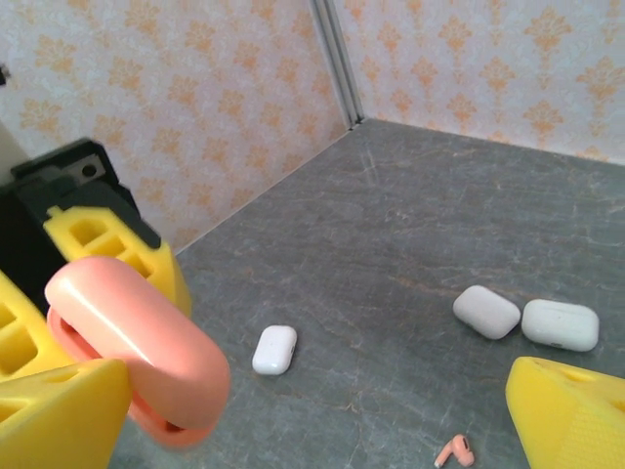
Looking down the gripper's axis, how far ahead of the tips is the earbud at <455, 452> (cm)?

I'd say 12.7 cm.

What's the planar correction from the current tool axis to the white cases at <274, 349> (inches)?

Move the gripper 1.9 in to the left and 9.3 in down.

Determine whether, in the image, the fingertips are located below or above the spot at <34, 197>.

In the image, the fingertips are below the spot at <34, 197>.

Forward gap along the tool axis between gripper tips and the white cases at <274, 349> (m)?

0.260 m or so.

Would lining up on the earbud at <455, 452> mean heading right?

Yes

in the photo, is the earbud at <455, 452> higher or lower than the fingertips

In the photo, the earbud at <455, 452> appears lower than the fingertips.

